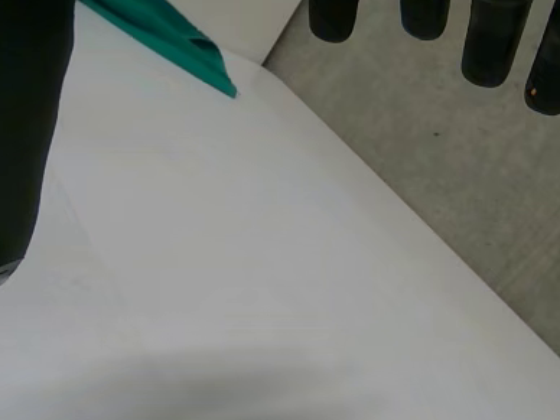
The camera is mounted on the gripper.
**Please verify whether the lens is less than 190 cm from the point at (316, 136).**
Yep

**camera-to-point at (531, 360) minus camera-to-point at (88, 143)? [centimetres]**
16.9 cm

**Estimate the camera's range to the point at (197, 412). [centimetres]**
25.3 cm

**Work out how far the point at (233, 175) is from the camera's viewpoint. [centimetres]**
50.5 cm

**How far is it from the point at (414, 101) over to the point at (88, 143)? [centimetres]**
54.1 cm

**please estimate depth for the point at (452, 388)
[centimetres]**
41.2 cm

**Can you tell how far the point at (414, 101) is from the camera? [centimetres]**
82.0 cm

